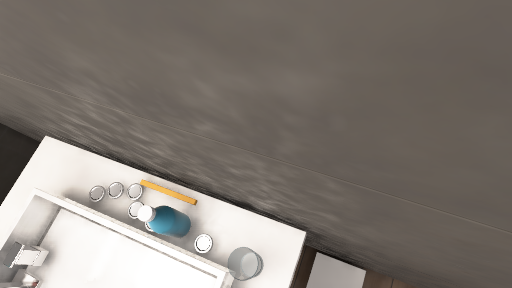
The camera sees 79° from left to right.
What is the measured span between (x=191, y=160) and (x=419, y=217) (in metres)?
0.38

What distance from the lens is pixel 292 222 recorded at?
0.87 metres

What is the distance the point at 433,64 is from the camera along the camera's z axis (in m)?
0.14

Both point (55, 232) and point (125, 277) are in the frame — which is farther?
point (55, 232)

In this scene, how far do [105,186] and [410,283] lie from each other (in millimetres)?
1202

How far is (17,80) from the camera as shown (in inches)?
20.07

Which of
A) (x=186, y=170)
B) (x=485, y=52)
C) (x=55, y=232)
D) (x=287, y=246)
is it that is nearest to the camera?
(x=485, y=52)

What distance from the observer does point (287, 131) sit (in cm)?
28.1

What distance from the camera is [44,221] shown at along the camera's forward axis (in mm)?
884

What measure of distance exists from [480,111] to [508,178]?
0.281 ft

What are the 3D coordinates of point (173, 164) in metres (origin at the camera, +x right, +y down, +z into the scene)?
(-0.188, 0.047, 0.712)

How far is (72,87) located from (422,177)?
0.43m

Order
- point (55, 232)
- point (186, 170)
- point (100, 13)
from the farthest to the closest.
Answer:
point (55, 232) > point (186, 170) > point (100, 13)

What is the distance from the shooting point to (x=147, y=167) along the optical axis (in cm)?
96.4

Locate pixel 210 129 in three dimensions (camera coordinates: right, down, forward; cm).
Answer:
(-5.3, -1.7, 36.2)

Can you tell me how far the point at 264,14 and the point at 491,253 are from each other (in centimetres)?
43.6

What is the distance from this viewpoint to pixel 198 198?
0.86 metres

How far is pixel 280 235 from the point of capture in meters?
0.78

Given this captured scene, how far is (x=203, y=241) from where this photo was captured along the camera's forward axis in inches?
31.50

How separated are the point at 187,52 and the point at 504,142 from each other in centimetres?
20.3

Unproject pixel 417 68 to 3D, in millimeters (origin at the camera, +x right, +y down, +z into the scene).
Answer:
(77, -36, 149)

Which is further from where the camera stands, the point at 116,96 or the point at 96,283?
the point at 96,283

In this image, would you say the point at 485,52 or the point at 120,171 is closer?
the point at 485,52
